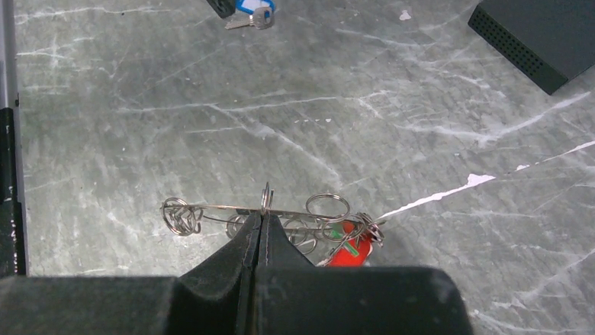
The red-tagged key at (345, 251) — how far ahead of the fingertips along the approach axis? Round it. The gripper's remaining advance to be level with the red-tagged key at (345, 251) is 0.05 metres.
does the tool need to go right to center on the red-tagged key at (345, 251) yep
